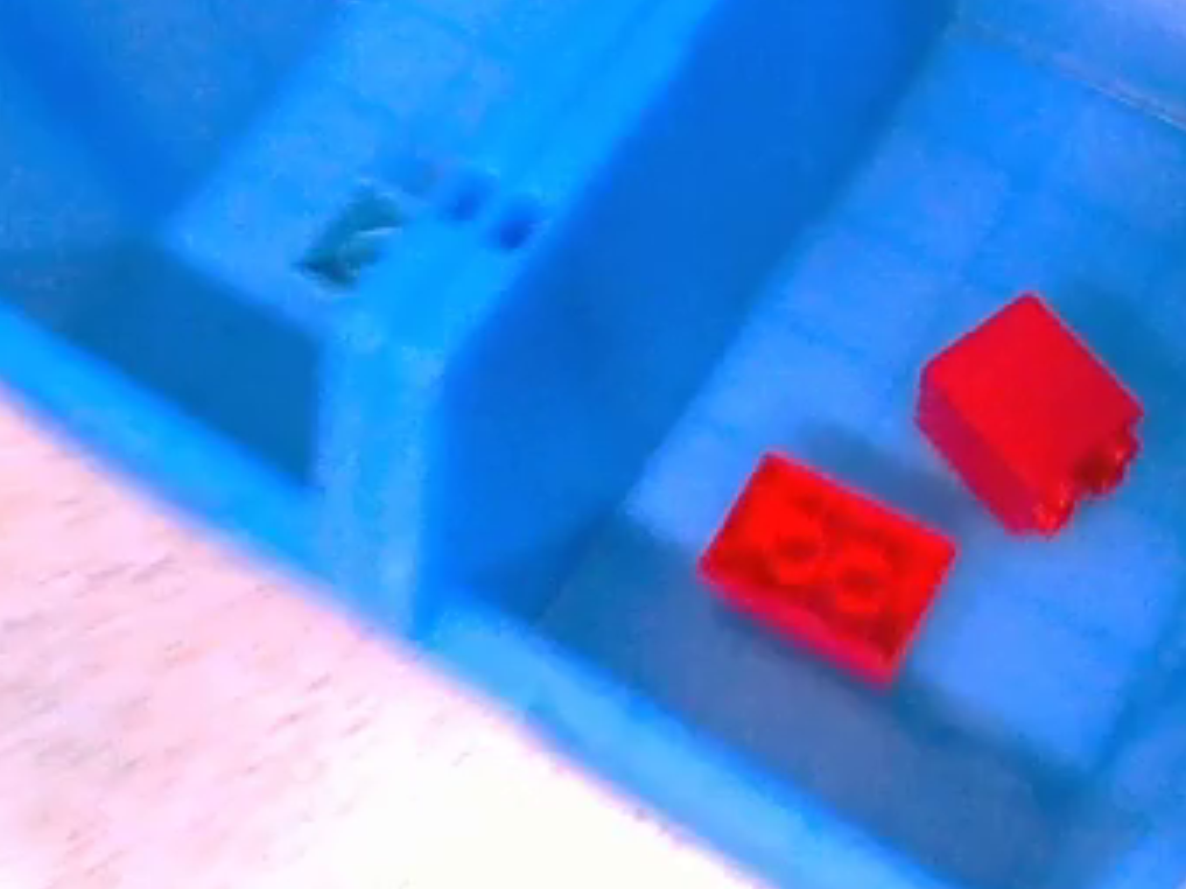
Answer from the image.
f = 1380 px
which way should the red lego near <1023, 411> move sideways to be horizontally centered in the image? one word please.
left
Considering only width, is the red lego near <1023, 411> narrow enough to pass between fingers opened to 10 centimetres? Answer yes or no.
yes
